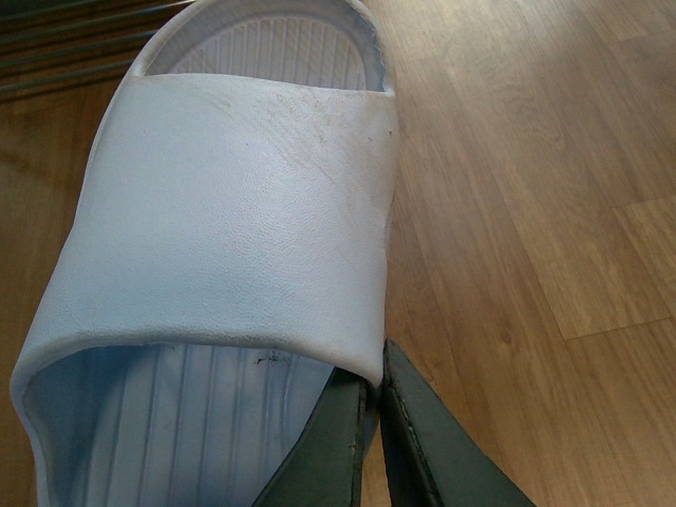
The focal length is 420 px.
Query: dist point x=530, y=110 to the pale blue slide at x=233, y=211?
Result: around 62.6 cm
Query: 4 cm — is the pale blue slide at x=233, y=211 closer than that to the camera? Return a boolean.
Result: false
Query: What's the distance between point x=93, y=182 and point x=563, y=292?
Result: around 50.2 cm
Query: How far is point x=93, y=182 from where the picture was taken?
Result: around 9.6 cm
